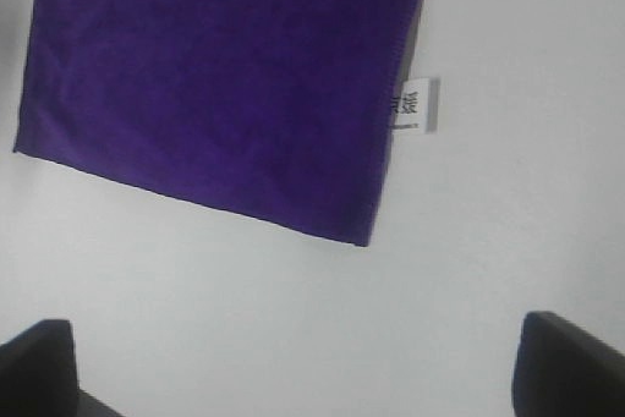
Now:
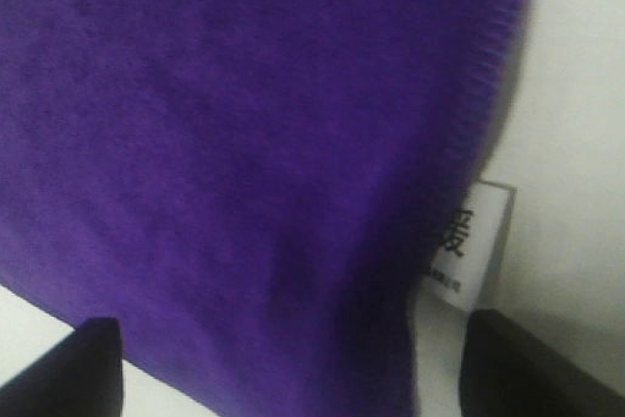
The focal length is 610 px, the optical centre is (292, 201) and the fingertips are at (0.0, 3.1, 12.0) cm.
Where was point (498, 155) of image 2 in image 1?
[424, 64]
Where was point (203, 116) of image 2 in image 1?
[280, 74]
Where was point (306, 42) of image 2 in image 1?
[331, 29]
